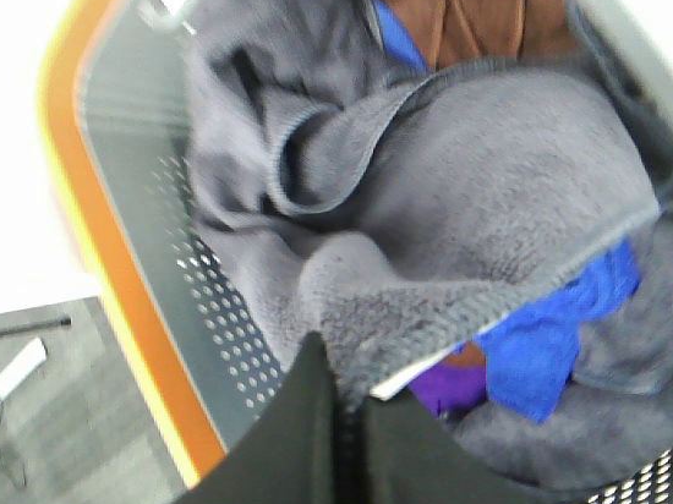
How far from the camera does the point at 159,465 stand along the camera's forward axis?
179.4cm

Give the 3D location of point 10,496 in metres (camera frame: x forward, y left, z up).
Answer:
(2.171, 1.132, -0.845)

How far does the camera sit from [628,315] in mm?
318

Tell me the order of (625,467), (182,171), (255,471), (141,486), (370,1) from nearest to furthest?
(255,471) < (625,467) < (370,1) < (182,171) < (141,486)

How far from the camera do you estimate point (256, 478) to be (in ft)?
0.234

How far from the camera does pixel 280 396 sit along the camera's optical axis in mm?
92

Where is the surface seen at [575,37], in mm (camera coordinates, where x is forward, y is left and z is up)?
(343, -138, 124)

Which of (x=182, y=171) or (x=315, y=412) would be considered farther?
(x=182, y=171)

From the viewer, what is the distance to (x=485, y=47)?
1.189ft

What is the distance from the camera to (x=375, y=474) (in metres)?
0.073

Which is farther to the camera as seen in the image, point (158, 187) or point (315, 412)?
point (158, 187)

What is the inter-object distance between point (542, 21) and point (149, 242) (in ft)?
0.913

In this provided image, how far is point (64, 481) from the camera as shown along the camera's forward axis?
6.608 feet

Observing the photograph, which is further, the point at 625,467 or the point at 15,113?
the point at 15,113

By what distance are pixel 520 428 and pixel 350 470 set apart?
305 millimetres

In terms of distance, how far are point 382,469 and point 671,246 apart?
11.15 inches

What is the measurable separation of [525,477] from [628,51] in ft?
0.862

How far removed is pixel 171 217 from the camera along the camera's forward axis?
41.8cm

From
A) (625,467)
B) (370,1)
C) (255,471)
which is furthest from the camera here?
(370,1)

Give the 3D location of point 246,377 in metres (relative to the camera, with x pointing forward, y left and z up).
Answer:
(0.385, 0.056, -0.078)

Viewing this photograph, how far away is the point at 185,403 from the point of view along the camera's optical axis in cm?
34.7

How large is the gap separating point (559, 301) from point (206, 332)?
0.212 meters

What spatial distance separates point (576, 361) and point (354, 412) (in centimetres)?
27.6
